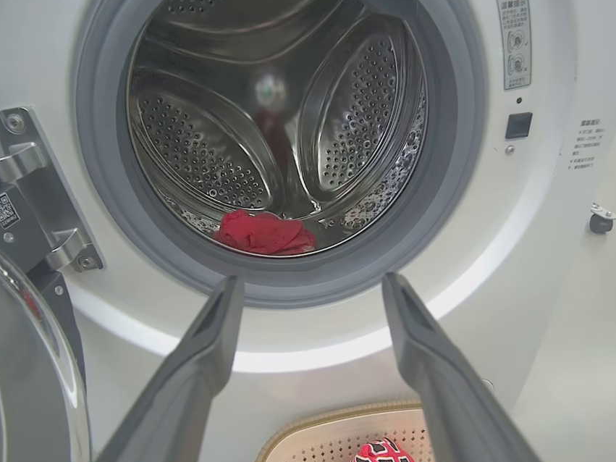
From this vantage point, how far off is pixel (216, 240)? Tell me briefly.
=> The distance between the lens and pixel (216, 240) is 371 mm.
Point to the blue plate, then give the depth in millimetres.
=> I don't see the blue plate anywhere in the frame.
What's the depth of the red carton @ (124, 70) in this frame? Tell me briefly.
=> I can't see the red carton here.
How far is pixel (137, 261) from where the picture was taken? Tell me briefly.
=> Pixel (137, 261) lies at roughly 339 mm from the camera.
